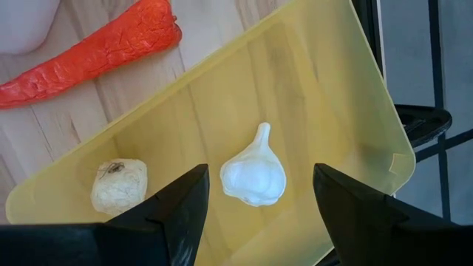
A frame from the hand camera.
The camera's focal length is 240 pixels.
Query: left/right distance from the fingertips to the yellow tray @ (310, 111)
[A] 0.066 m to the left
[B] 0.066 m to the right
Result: [B]
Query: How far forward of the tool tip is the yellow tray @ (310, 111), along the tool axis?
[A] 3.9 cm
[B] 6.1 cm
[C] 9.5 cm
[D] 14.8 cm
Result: [D]
